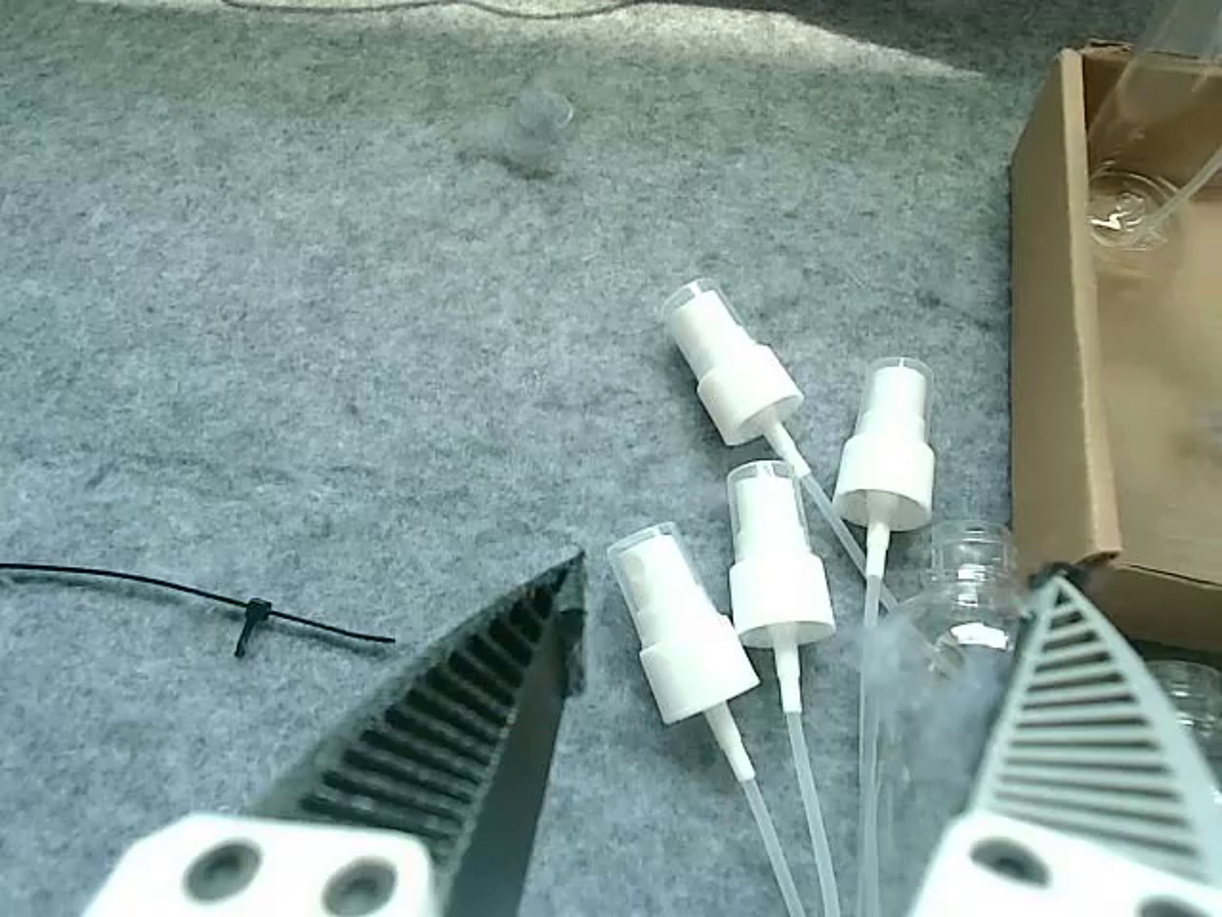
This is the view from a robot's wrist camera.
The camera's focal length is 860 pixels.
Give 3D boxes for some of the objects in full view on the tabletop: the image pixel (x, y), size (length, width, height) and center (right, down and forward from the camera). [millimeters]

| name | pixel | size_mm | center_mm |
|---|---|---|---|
| clear plastic cap | [961, 551] | [28, 13, 30] | [84, 19, 201] |
| clear plastic cap | [766, 507] | [23, 17, 16] | [37, 14, 211] |
| white spray pump | [743, 384] | [81, 20, 20] | [37, -8, 220] |
| clear plastic cap | [896, 396] | [31, 16, 18] | [73, -16, 225] |

